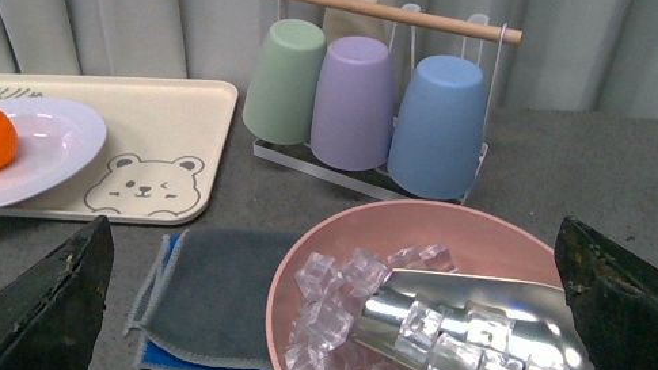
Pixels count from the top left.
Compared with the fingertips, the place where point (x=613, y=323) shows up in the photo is lower.
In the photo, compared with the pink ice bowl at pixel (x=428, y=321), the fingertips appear higher.
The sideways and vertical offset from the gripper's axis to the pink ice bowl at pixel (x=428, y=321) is 0.079 m right and 0.198 m down.
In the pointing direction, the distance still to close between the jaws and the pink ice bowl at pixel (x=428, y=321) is 0.136 m.
